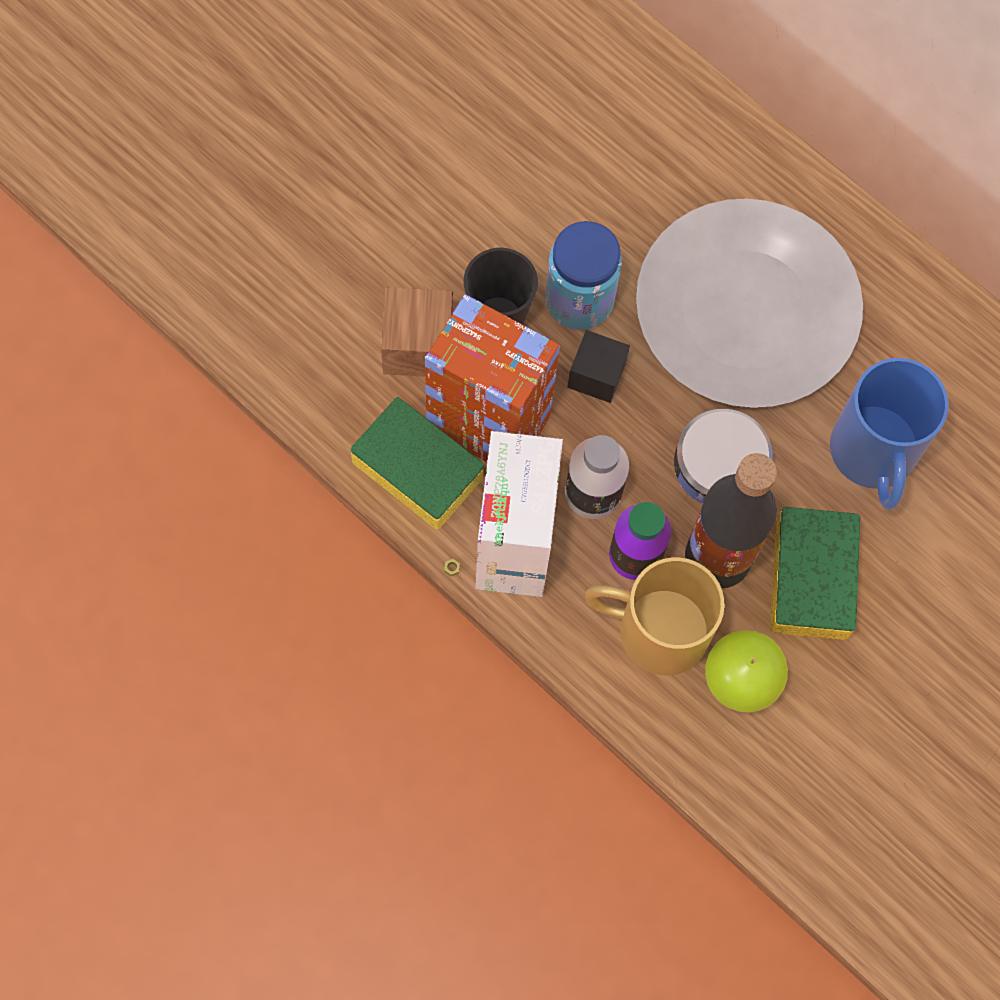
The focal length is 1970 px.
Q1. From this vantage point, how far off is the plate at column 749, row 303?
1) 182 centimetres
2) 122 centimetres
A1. 1

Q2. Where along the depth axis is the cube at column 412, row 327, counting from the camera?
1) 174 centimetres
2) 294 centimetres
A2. 1

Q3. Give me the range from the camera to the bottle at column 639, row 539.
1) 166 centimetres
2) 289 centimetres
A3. 1

